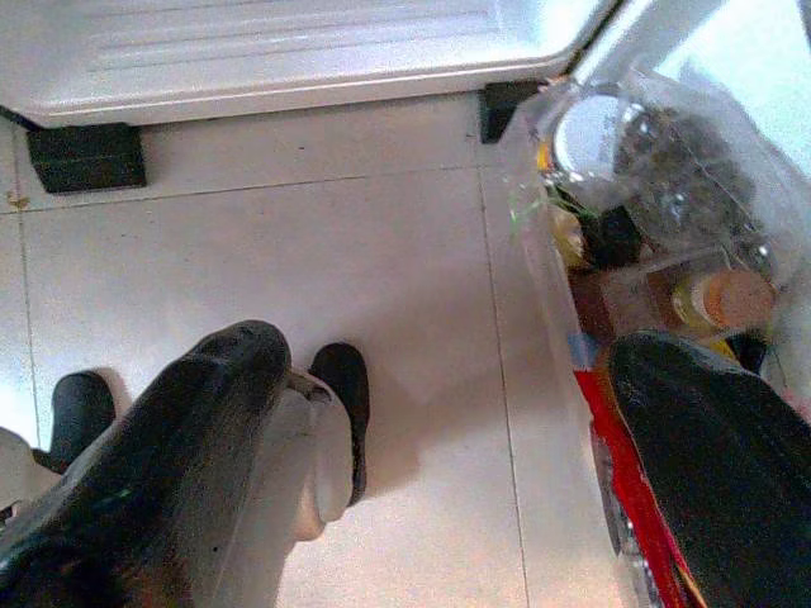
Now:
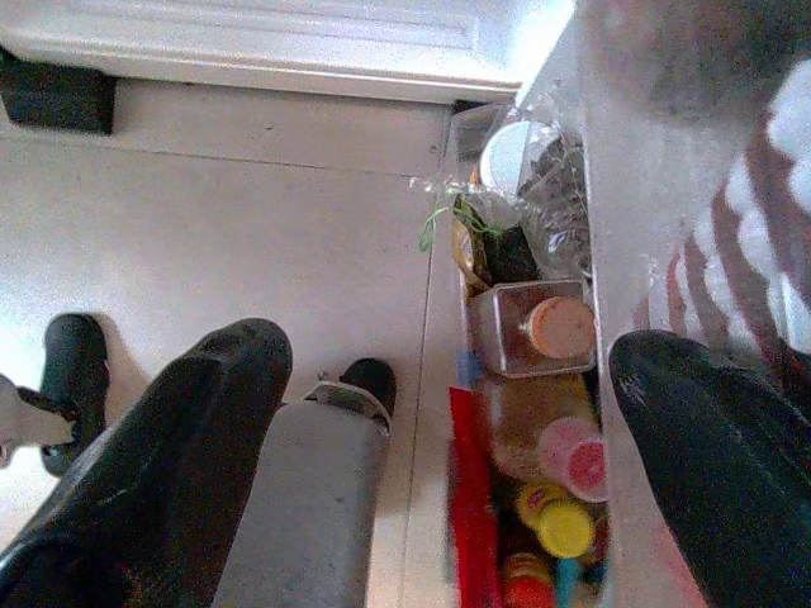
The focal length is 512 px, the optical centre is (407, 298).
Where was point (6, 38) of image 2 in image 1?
[32, 110]
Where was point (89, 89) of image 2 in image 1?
[118, 143]
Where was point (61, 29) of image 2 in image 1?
[85, 90]
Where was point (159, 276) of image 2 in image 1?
[224, 317]
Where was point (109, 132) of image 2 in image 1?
[145, 182]
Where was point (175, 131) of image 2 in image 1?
[209, 168]
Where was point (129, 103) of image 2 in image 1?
[159, 149]
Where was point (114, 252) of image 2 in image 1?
[175, 302]
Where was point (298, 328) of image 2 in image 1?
[370, 340]
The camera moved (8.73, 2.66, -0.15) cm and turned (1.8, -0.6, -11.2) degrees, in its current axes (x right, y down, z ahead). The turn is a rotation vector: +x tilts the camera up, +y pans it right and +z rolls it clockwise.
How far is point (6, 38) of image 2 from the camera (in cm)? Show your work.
In image 1: (32, 110)
Lens distortion: small
Without the rotation = (32, 110) rotated by (-1.8, 0.6, 11.2) degrees = (86, 62)
Disparity in x = 86 - 6 = 80 px
Pixels from centre = 86 - 407 = -321 px
Depth = (focal length * move right - pixels from centre * move ahead) / disparity = (512 * 8.73 - (-321) * (-0.15)) / 80 = (4469.76 - 48.15) / 80 = 4421.61 / 80 = 55.3 cm
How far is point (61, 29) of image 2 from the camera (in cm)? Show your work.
In image 1: (85, 90)
Lens distortion: small
Without the rotation = (85, 90) rotated by (-1.8, 0.6, 11.2) degrees = (141, 53)
Disparity in x = 141 - 61 = 80 px
Pixels from centre = 141 - 407 = -266 px
Depth = (focal length * move right - pixels from centre * move ahead) / disparity = (512 * 8.73 - (-266) * (-0.15)) / 80 = (4469.76 - 39.9) / 80 = 4429.86 / 80 = 55.4 cm
